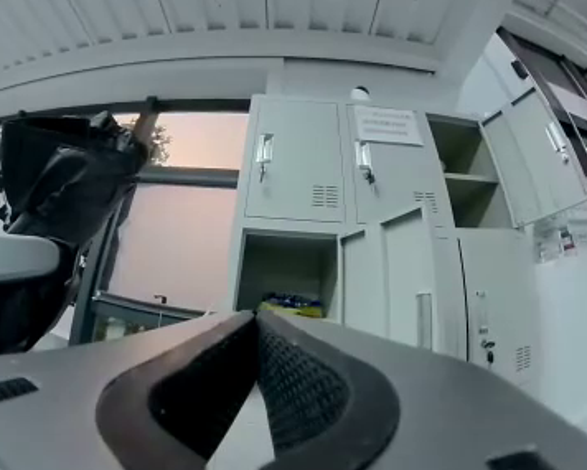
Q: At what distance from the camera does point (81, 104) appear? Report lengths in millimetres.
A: 1557 millimetres
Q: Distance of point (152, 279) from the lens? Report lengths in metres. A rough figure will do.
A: 1.27 metres
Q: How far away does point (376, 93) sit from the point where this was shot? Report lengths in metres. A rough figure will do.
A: 1.39 metres
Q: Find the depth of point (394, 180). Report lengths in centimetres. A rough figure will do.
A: 69 centimetres
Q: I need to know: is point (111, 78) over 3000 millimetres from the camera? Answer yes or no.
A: No
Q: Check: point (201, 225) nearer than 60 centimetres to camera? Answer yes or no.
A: No
